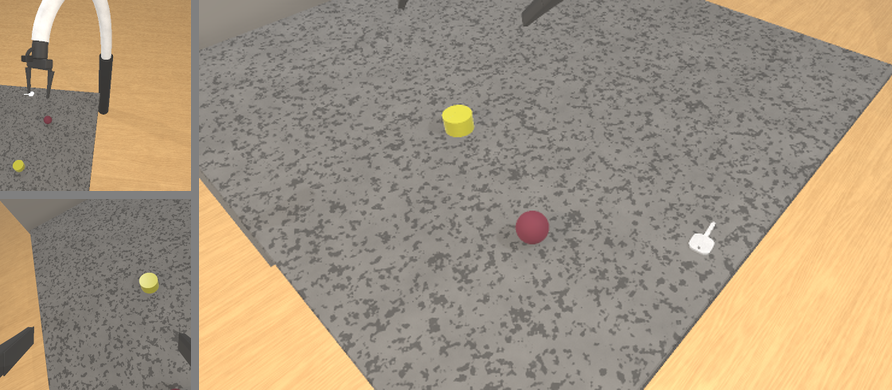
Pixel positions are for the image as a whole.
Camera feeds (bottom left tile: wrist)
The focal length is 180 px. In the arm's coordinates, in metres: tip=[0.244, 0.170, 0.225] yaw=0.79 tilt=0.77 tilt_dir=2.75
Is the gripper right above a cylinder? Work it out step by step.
Cylinder: pixel (148, 282)
Going straight down, the gripper lands at: (155, 381)
Error right in the image ≈ 0.012 m (measured parallel to the ground, though from here the point appears left of the landing spot)
Error up in the image ≈ 0.213 m
Image right, in the arm's axes = (cos(yaw), sin(yaw)) = (cos(0.79), sin(0.79)) = (0.704, 0.710)
Image up, in the arm's axes = (-sin(yaw), cos(yaw)) = (-0.710, 0.704)
Move = error right × image right + error up × image up = 0.012 × (0.704, 0.710) + 0.213 × (-0.710, 0.704) = (-0.143, 0.158) m
New position = tip + move = (0.244, 0.170) + (-0.143, 0.158) = (0.101, 0.328) m
Distance to move = √((-0.143)² + 0.158²) = 0.213 m
Lined up (within 0.02 m)? 0.213 ≥ 0.02, so no
